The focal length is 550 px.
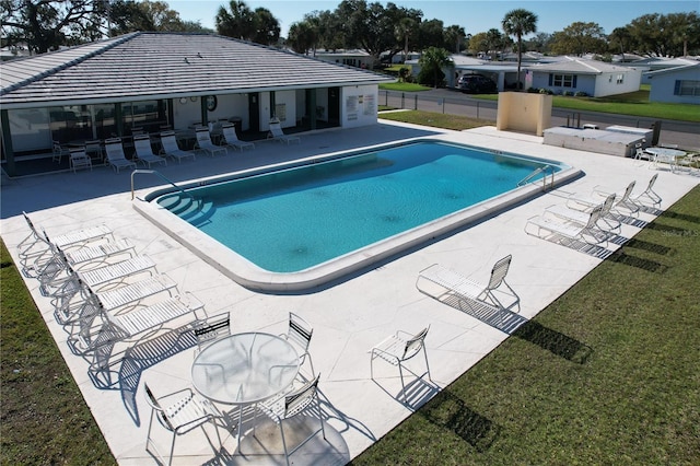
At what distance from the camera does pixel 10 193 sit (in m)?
15.0

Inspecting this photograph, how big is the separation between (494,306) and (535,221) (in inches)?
158

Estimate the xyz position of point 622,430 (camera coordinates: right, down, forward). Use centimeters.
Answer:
(301, 218, 603)

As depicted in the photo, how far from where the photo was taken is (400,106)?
119 ft

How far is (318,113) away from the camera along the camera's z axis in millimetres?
27234

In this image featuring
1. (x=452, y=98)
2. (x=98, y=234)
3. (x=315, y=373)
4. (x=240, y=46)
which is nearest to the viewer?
(x=315, y=373)

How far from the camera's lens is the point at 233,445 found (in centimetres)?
585

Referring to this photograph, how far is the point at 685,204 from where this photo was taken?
14.6 meters

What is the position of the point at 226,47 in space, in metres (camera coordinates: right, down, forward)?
(-5.84, -8.79, 25.89)

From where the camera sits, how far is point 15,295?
911 cm

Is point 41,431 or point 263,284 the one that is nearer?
point 41,431

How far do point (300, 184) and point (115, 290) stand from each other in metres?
9.17

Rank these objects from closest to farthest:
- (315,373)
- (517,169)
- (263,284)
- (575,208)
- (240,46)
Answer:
(315,373) < (263,284) < (575,208) < (517,169) < (240,46)

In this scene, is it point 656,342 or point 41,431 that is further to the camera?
point 656,342

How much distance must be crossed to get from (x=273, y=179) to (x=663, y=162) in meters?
13.8

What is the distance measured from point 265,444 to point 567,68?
49.6 metres

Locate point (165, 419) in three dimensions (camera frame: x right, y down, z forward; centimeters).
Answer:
(-181, 184, 538)

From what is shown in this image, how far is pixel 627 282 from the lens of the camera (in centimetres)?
981

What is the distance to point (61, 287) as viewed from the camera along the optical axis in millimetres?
8844

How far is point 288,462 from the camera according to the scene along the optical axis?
18.3 feet

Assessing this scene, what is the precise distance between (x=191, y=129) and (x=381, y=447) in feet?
61.5

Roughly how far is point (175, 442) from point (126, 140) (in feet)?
56.5

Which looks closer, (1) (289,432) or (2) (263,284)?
(1) (289,432)
